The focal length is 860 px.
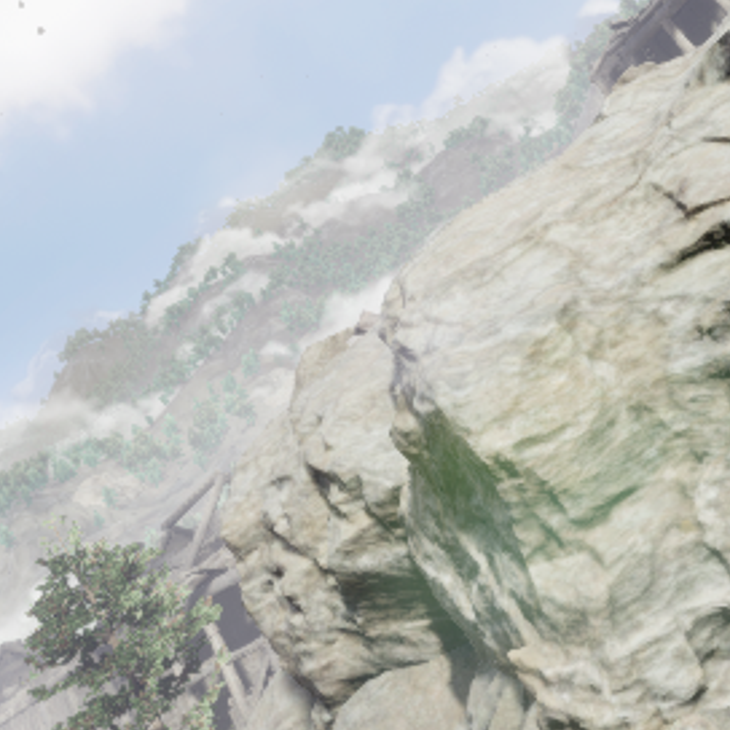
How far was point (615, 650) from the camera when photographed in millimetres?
4964

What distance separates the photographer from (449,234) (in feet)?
23.7

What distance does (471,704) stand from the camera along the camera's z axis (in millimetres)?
7407

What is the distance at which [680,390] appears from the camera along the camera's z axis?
5237mm

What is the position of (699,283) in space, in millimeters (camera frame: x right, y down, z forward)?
(2042, -542, 5324)

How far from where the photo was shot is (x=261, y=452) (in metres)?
13.7

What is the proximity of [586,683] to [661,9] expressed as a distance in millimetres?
32580

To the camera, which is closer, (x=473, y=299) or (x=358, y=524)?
(x=473, y=299)

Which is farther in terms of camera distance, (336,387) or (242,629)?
(242,629)

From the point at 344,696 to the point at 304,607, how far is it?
1.19 metres

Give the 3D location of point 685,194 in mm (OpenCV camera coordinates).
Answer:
(2084, -1147, 5573)

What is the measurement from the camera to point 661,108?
6705 millimetres

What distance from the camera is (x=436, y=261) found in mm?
6925

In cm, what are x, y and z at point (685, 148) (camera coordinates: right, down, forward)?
(223, -154, 591)

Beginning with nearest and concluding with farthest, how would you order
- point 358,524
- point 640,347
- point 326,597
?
point 640,347 < point 358,524 < point 326,597

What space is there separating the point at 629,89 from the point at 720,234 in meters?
2.44

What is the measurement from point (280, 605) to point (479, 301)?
7.54 metres

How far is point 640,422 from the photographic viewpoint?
5.32m

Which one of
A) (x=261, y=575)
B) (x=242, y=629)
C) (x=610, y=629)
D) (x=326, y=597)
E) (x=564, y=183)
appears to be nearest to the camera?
(x=610, y=629)

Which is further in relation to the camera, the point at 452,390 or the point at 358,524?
the point at 358,524

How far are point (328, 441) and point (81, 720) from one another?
11682 millimetres

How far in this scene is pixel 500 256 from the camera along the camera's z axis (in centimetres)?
640

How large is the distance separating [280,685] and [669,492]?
37.7 ft
